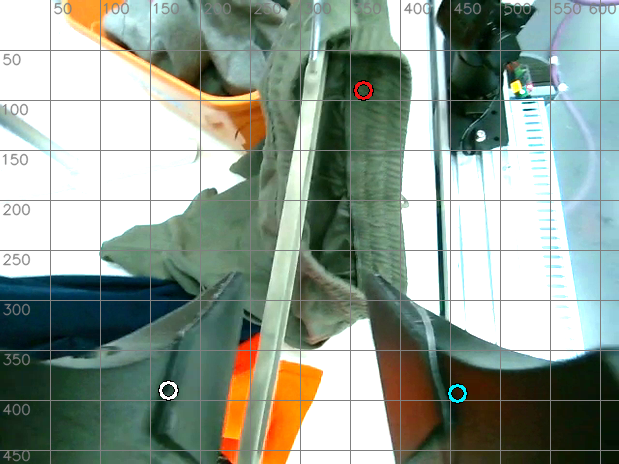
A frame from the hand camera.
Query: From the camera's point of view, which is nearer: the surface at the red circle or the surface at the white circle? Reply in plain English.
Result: Looking at the surface at the red circle and the surface at the white circle, the camera sits closer to the surface at the white circle.
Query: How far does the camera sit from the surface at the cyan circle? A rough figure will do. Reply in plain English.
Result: The depth at the surface at the cyan circle is 6 centimetres.
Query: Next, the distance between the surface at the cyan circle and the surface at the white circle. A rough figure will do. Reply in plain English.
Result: The actual distance between the surface at the cyan circle and the surface at the white circle is close to 5 centimetres.
